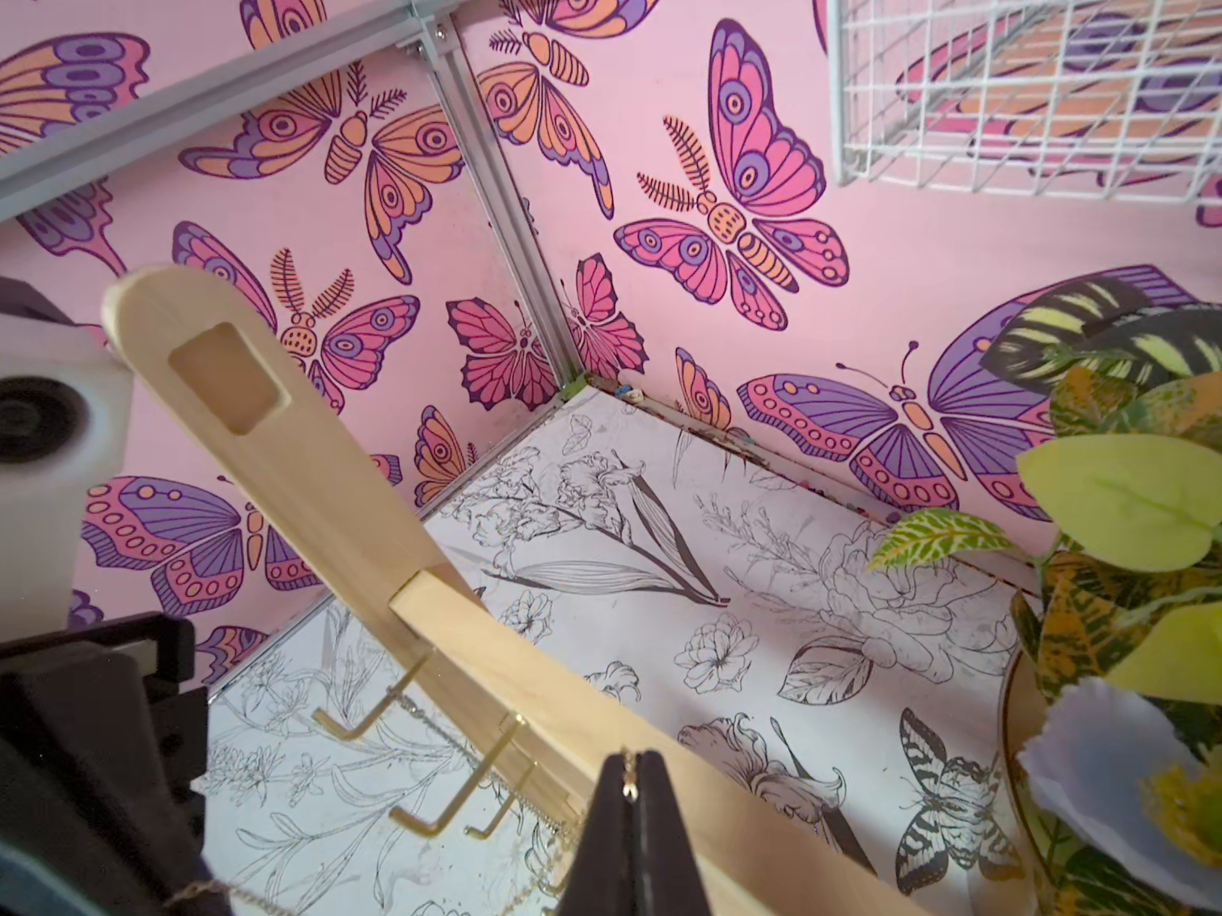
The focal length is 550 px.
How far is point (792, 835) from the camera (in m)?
0.104
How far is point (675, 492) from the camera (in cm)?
54.3
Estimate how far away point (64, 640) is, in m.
0.131
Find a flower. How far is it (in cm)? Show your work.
Location: (722, 641)
Opposite edges: (696, 690), (740, 621)
Apparent span = sqrt((740 - 696)^2 + (690 - 621)^2) = 82 px
Physical span: about 6.1 cm
Distance from the camera = focal length * physical span / apparent span = 550 * 6.1 / 82 = 40.9 cm
